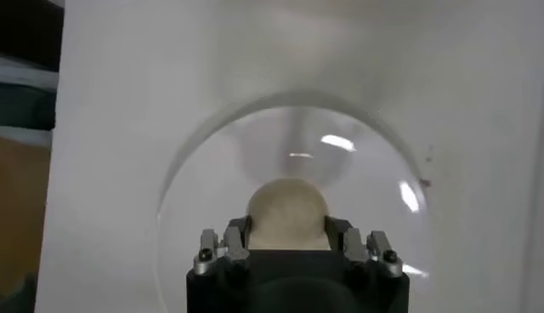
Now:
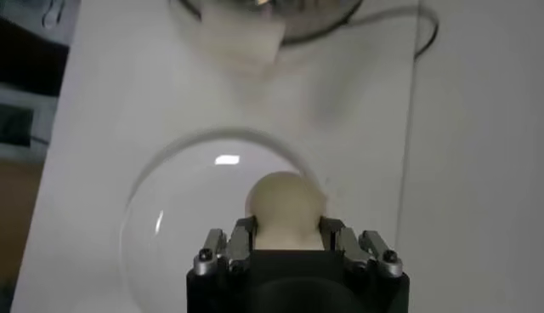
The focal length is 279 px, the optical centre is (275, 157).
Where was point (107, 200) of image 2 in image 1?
[133, 194]
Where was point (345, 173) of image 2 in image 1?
[447, 151]
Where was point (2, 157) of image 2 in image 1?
[32, 140]
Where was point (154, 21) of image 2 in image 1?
out of view
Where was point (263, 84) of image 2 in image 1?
[332, 28]
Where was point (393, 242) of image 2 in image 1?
[513, 244]
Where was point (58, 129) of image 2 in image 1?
[64, 102]
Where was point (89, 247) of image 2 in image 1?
[116, 255]
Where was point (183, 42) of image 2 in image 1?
out of view
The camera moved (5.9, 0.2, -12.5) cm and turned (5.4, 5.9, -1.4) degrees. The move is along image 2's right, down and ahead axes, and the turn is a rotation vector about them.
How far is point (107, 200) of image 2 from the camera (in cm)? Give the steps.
Match in image 1: (133, 194)
Lens distortion: small
Corrected for the turn = (133, 194) rotated by (-5.4, -5.9, 1.4) degrees = (90, 220)
Shift in y = 220 − 200 = 20 px
Pixels from centre = 220 − 157 = 63 px
Depth = (focal length × move down − pixels from centre × move ahead) ÷ shift = (279 × 0.2 − 63 × (-12.5)) ÷ 20 = (55.8 − (-787.5)) ÷ 20 = 843.3 ÷ 20 = 42.2 cm
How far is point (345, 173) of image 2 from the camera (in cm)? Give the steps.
Match in image 1: (447, 151)
Lens distortion: small
Corrected for the turn = (447, 151) rotated by (-5.4, -5.9, 1.4) degrees = (410, 181)
Shift in x = 410 − 345 = 65 px
Pixels from centre = 410 − 275 = 135 px
Depth = (focal length × move right − pixels from centre × move ahead) ÷ shift = (279 × 5.9 − 135 × (-12.5)) ÷ 65 = (1646.1 − (-1687.5)) ÷ 65 = 3333.6 ÷ 65 = 51.3 cm
